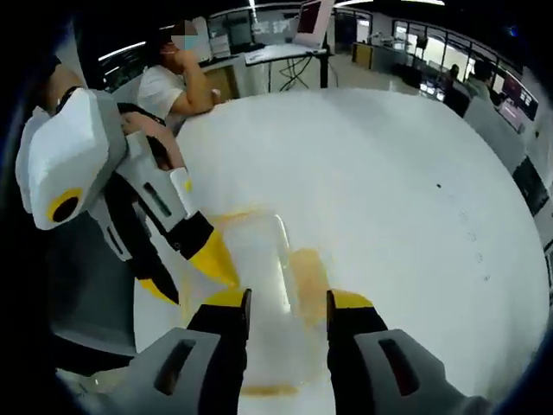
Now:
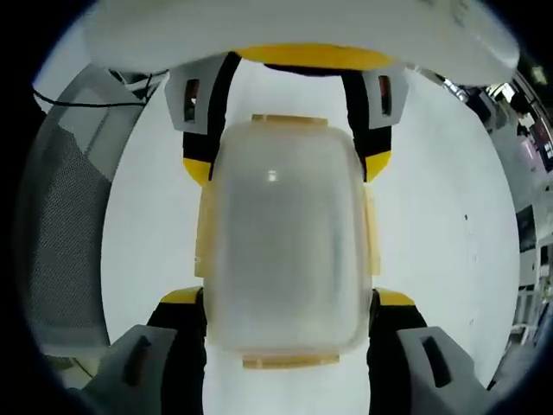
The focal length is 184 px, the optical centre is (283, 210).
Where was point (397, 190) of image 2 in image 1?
[357, 183]
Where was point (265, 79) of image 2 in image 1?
[249, 133]
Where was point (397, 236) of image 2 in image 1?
[364, 214]
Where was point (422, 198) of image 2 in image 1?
[384, 183]
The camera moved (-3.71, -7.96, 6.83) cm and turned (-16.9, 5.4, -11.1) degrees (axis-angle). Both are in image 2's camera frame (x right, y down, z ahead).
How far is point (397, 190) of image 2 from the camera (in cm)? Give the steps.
In image 1: (357, 183)
Lens distortion: too large to triangulate
Estimated depth ≈ 20.4 cm
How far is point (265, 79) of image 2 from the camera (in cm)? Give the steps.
In image 1: (249, 133)
Lens distortion: too large to triangulate
Estimated depth ≈ 24.9 cm
